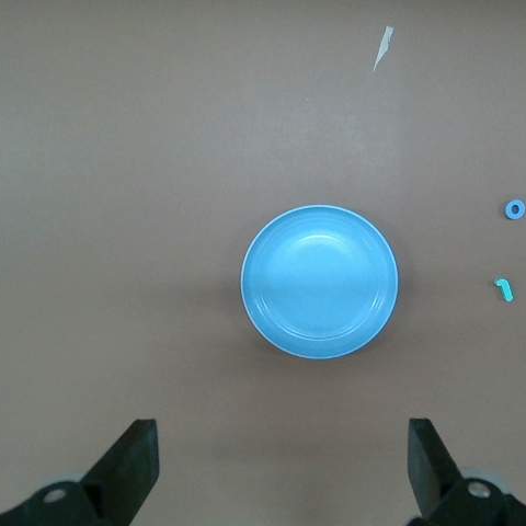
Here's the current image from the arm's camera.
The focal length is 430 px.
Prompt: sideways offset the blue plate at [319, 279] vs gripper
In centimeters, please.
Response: right 2.0 cm

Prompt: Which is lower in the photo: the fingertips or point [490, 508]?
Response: point [490, 508]

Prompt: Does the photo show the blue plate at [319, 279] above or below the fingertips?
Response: above

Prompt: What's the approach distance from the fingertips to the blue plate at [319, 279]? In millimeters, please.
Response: approximately 392 mm

